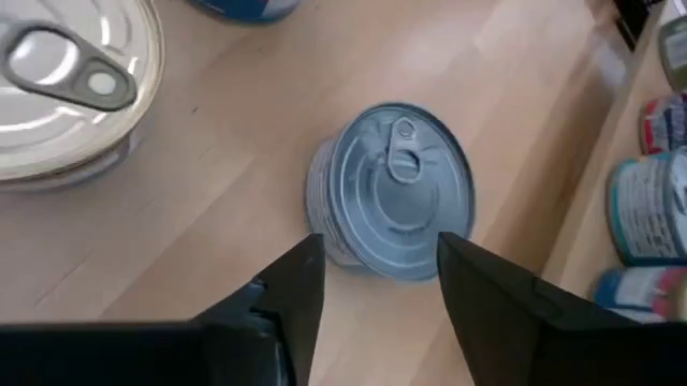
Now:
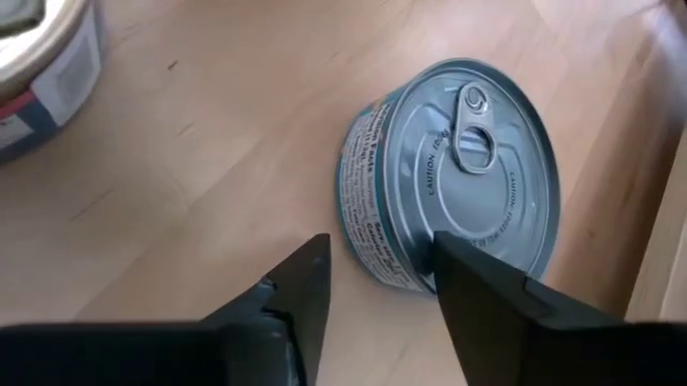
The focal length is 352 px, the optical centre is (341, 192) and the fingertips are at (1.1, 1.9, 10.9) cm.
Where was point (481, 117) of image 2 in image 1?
[410, 142]
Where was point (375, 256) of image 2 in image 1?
[333, 241]
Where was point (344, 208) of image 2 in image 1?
[309, 207]
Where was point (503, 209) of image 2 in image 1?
[430, 208]
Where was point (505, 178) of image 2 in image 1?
[430, 185]
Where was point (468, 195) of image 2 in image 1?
[400, 199]
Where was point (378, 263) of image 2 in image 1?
[336, 246]
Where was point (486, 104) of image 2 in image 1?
[414, 132]
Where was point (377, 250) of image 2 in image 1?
[331, 237]
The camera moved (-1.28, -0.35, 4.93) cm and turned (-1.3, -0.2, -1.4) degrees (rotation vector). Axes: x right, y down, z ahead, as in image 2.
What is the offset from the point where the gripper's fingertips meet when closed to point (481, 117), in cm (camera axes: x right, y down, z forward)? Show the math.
In image 1: (410, 142)
Lens distortion: small
Without the rotation = (410, 142) rotated by (1.3, 0.2, 1.4) degrees = (413, 136)
Disparity in x = 413 - 481 = -68 px
Pixels from centre = 413 - 341 = 72 px
Depth = (focal length × move right - pixels from centre × move ahead) / disparity = (352 × (-1.28) - 72 × 4.93) / (-68) = (-450.56 - 354.96) / (-68) = -805.52 / (-68) = 11.8 cm
Right of the camera = (x - centre x) × depth / focal length = (481 - 341) × 11.8 / 352 = 4.7 cm
Down from the camera = (y - centre y) × depth / focal length = (117 - 192) × 11.8 / 352 = -2.5 cm
Offset = (right, down, depth) - fingertips = (4.7, -2.5, 11.8) - (1.1, 1.9, 10.9) = (3.6, -4.4, 0.9) cm
Would closing now pinch that exact spot? no
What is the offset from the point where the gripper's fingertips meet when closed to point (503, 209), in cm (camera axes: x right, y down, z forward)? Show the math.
In image 1: (430, 208)
Lens distortion: small
Without the rotation = (430, 208) rotated by (1.3, 0.2, 1.4) degrees = (431, 202)
Disparity in x = 431 - 503 = -72 px
Pixels from centre = 431 - 341 = 90 px
Depth = (focal length × move right - pixels from centre × move ahead) / disparity = (352 × (-1.28) - 90 × 4.93) / (-72) = (-450.56 - 443.7) / (-72) = -894.26 / (-72) = 12.4 cm
Right of the camera = (x - centre x) × depth / focal length = (503 - 341) × 12.4 / 352 = 5.7 cm
Down from the camera = (y - centre y) × depth / focal length = (209 - 192) × 12.4 / 352 = 0.6 cm
Offset = (right, down, depth) - fingertips = (5.7, 0.6, 12.4) - (1.1, 1.9, 10.9) = (4.6, -1.3, 1.5) cm
Would closing now pinch that exact spot? no
